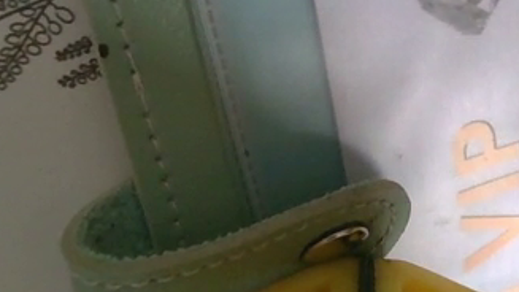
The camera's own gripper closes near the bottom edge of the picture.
The depth of the card holder at 134,0 is seven centimetres.
Relative to the gripper, the card holder at 134,0 is on the left.
In the tool frame, the up-or-down offset from the tool line to the card holder at 134,0 is five centimetres up.
